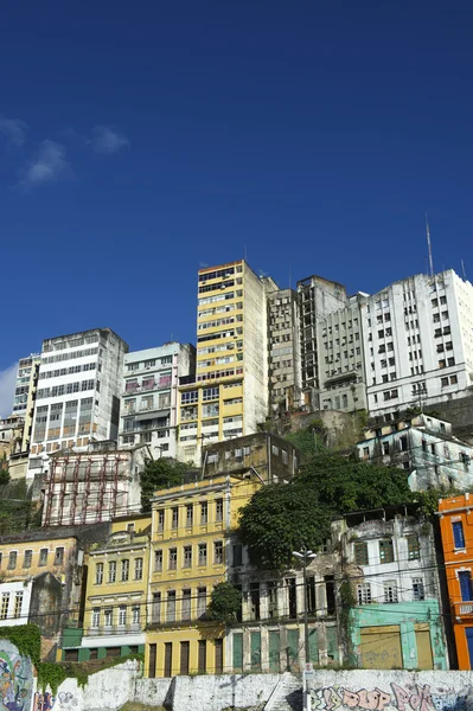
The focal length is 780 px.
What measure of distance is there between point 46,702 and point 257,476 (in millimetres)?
24304

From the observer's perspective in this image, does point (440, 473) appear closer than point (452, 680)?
No

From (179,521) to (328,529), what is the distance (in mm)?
13621

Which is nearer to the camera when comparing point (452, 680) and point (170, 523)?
point (452, 680)

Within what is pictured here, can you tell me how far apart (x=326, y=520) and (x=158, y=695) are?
16887mm

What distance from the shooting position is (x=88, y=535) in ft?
233

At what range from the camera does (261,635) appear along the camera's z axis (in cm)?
5388

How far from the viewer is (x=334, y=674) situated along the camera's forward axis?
46562 millimetres

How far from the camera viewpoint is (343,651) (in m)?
50.1

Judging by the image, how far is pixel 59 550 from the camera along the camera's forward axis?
223 ft

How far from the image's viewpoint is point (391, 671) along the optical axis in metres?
44.8

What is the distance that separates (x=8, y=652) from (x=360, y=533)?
83.4 feet

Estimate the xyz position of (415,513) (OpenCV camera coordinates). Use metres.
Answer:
(12.20, 10.79, 52.94)

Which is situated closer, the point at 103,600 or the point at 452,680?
the point at 452,680

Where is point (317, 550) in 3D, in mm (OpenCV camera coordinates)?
(5624, 13606, 54188)

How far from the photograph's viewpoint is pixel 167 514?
2506 inches

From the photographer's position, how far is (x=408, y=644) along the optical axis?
48.2m

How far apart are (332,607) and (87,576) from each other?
24310mm

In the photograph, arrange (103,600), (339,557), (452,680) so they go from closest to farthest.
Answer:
(452,680), (339,557), (103,600)

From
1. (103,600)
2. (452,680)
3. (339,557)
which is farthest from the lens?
(103,600)

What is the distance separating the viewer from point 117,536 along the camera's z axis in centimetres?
6850

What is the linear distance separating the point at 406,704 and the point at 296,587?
12.0 metres

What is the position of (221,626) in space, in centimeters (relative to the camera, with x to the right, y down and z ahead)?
(-111, 1958, 5612)
